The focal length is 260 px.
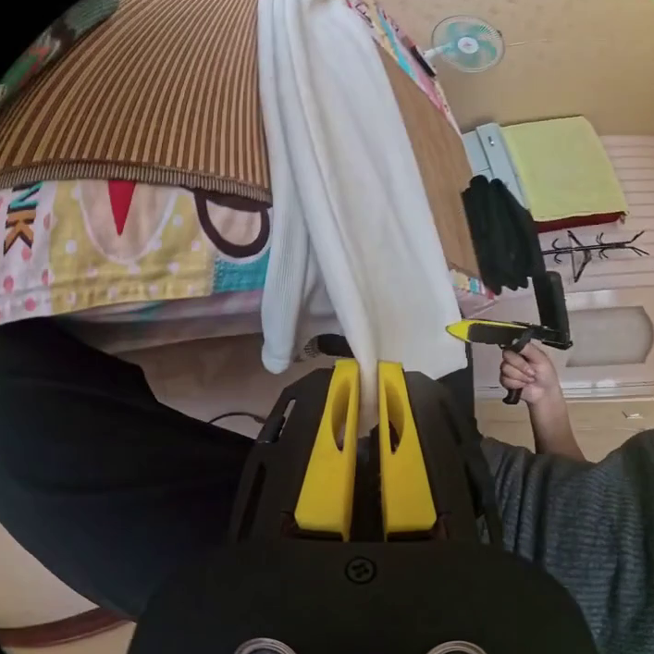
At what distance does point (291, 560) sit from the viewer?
0.138 ft

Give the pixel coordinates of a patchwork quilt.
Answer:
(110, 247)

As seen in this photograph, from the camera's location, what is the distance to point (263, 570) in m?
0.040

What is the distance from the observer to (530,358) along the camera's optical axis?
0.294 m

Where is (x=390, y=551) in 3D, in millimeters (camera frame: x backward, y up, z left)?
(-41, -48, -12)

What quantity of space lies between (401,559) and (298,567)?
0.023 meters

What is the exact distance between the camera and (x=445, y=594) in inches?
1.18

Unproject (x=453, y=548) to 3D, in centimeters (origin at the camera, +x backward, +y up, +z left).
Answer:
(-3.9, -4.8, -2.6)

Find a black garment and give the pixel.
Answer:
[499,228]

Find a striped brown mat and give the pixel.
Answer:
(156,80)

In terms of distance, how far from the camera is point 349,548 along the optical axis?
0.143 ft

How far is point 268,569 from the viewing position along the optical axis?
0.040m

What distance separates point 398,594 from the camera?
1.28 inches

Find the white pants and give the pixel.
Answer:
(341,154)

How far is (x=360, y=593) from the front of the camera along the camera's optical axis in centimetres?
3.4
